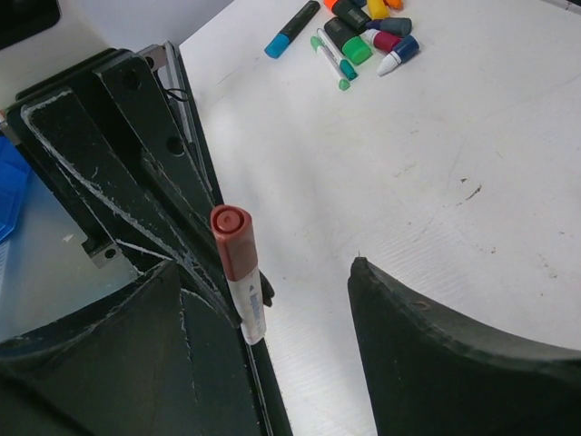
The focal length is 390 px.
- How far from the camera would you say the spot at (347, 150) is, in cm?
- ~43.8 cm.
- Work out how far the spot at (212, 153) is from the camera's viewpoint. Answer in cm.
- ~55.3 cm.
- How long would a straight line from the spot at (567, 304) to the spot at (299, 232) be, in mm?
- ~234 mm.
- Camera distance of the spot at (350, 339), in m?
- ~0.339 m.
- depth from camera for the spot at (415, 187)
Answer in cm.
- ~37.7 cm.
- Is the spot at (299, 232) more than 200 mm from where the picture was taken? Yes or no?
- Yes.
